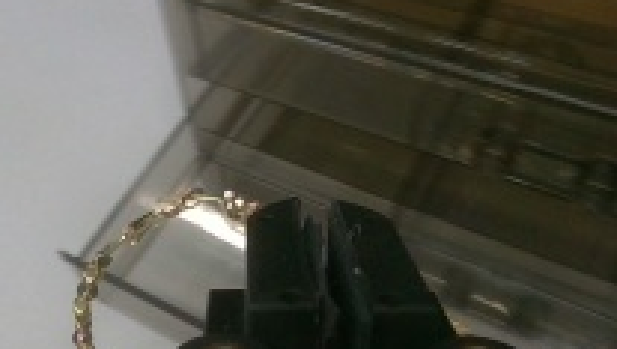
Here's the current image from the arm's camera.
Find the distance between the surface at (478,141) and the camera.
Roughly 178 millimetres
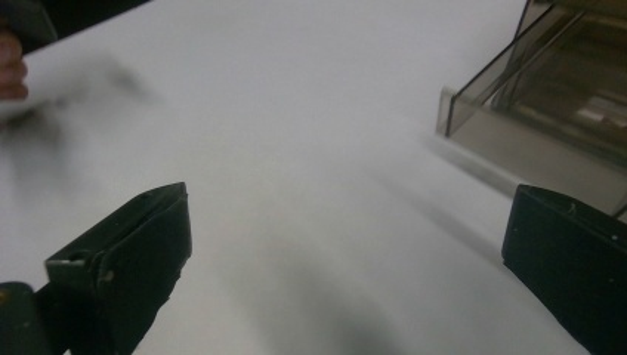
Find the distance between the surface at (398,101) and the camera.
Roughly 237 millimetres
